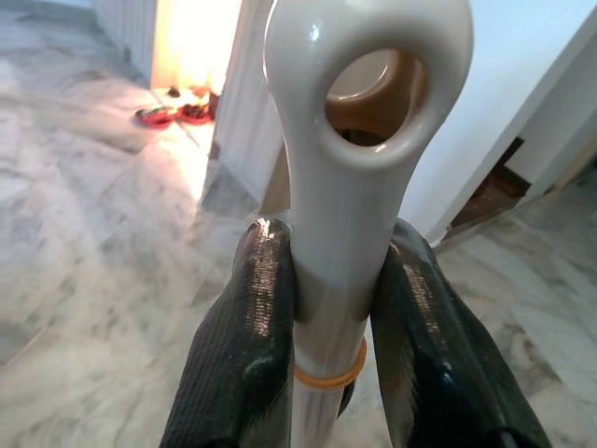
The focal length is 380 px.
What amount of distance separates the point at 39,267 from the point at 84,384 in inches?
13.51

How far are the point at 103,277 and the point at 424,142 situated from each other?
1098 mm

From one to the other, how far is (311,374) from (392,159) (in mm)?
69

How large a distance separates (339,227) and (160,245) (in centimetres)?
117.1

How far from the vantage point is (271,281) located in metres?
0.070

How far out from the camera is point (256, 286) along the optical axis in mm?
68

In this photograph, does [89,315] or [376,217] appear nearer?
[376,217]

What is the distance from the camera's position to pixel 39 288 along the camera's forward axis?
0.918m

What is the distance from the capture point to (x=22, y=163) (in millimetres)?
1216

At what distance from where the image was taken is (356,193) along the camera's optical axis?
0.207 feet

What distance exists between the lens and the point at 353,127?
0.227 feet

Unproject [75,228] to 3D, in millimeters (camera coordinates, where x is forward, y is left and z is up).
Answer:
(1089, 675, -10)

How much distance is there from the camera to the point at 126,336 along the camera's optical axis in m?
0.904

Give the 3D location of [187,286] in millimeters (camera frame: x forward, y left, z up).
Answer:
(1069, 335, -176)

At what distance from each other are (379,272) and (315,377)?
0.142 feet

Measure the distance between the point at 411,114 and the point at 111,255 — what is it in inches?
45.47

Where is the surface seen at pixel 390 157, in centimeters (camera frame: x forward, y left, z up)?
(6.0, -1.4, 1.1)

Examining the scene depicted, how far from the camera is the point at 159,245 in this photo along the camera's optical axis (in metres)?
1.145

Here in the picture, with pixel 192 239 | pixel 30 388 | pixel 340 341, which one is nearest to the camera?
pixel 340 341

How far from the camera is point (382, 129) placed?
0.069 m

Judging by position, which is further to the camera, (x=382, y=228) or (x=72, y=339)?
(x=72, y=339)

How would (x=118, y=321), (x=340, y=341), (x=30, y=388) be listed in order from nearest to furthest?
1. (x=340, y=341)
2. (x=30, y=388)
3. (x=118, y=321)

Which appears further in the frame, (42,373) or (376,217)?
(42,373)
